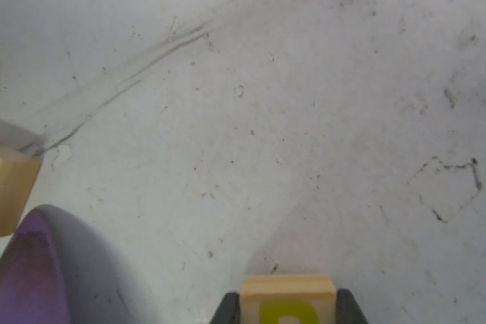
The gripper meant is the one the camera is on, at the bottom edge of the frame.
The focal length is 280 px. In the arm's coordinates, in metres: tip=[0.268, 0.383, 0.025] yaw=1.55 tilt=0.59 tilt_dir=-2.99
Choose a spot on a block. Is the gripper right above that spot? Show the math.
Block: pixel (286, 303)
Where the gripper would land: (287, 308)
Offset right in the image ≈ 0.001 m
Offset up in the image ≈ 0.005 m
Image right, in the arm's axes = (cos(yaw), sin(yaw)) = (cos(1.55), sin(1.55)) = (0.021, 1.000)
Image up, in the arm's axes = (-sin(yaw), cos(yaw)) = (-1.000, 0.021)
Move = offset right * image right + offset up * image up = 0.001 * (0.021, 1.000) + 0.005 * (-1.000, 0.021) = (-0.005, 0.001) m
Goal = tip + move = (0.268, 0.383) + (-0.005, 0.001) = (0.263, 0.384) m
Distance to move = sqrt((-0.005)^2 + 0.001^2) = 0.005 m
Lined up (within 0.02 m)? 0.005 < 0.02, so yes
